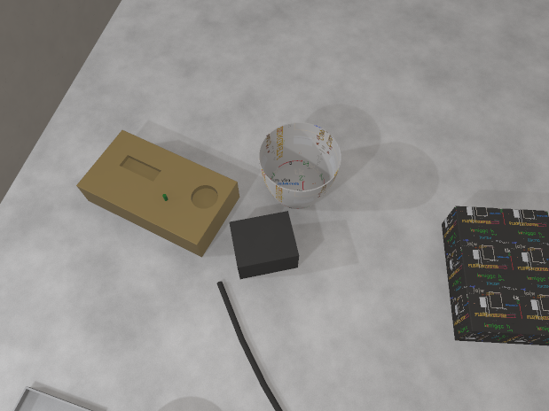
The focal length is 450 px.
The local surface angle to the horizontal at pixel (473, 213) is 0°.
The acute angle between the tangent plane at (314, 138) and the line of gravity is 8°.
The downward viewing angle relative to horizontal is 63°.
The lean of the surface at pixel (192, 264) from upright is 90°.
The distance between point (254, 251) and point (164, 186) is 133mm.
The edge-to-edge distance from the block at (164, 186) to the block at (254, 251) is 18mm.
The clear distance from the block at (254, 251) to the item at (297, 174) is 12mm.
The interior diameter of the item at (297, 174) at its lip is 90mm.
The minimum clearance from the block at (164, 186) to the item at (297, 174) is 30mm.
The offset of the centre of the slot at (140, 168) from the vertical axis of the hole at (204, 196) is 87mm.
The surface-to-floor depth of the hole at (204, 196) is 7mm.
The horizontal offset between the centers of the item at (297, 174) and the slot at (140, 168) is 187mm.
